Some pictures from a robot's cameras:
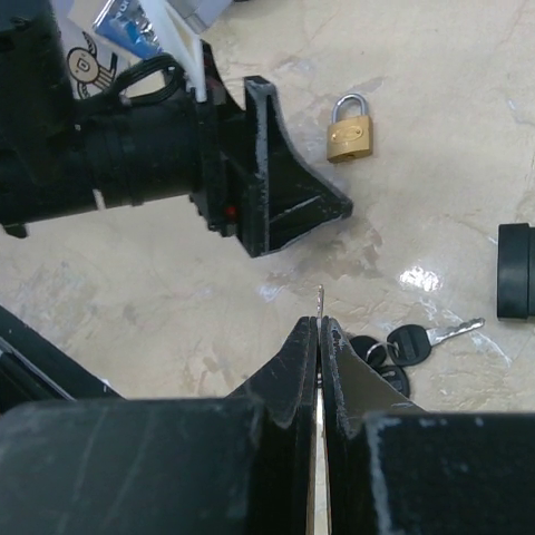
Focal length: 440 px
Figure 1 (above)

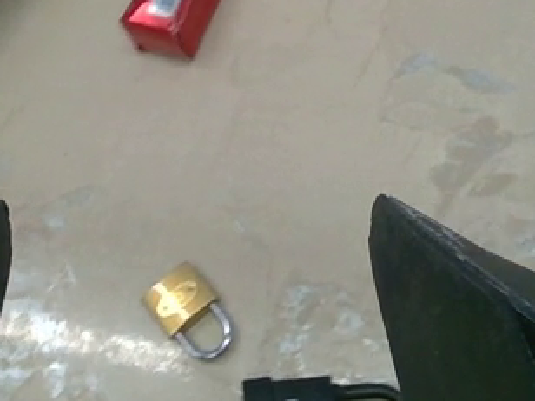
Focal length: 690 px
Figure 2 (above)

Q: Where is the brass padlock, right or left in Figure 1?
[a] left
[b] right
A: b
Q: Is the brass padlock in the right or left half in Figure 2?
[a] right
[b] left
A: b
